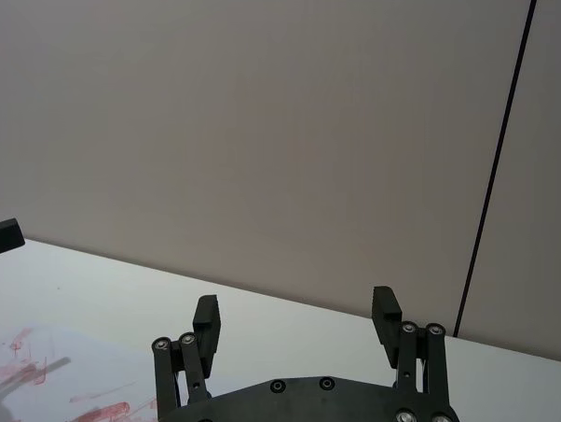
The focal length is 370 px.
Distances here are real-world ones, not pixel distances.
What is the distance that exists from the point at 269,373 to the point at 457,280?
0.246m

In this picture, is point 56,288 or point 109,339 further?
point 56,288

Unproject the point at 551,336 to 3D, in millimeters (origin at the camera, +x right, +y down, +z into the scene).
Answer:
(319, 148, 421)

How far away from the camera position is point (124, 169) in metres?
0.519

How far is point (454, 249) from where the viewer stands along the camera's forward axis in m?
0.425

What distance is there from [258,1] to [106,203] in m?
0.350

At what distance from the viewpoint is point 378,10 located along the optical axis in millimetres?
371

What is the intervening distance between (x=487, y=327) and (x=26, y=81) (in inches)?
27.67

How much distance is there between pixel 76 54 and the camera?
1.607ft

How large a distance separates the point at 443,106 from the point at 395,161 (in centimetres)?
7.5

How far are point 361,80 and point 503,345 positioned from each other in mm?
362

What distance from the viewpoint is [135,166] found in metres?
0.513

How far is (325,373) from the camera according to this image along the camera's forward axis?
0.379m

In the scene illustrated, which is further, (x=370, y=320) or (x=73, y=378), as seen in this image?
(x=370, y=320)

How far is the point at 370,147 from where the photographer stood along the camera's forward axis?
0.419 meters

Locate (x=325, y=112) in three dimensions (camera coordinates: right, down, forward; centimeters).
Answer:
(5.2, -11.4, 42.2)

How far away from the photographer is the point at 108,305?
18.14 inches

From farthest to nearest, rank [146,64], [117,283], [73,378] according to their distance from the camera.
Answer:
[117,283]
[146,64]
[73,378]

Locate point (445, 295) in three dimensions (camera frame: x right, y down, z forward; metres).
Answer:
(0.203, 0.104, 0.444)

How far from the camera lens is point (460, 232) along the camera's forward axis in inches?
16.46

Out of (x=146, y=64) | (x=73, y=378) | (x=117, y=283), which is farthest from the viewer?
(x=117, y=283)

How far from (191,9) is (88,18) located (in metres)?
0.145
